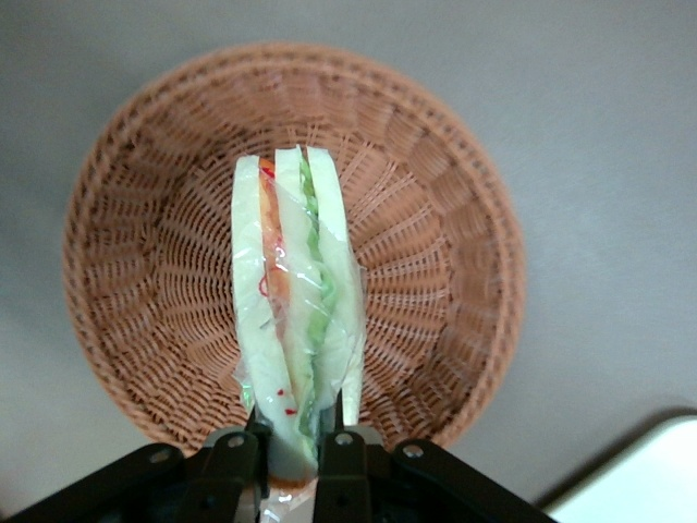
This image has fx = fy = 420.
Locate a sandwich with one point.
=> (294, 283)
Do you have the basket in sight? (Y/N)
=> Y
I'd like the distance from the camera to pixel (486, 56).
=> 26.7 cm
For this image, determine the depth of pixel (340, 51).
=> 22.7 cm
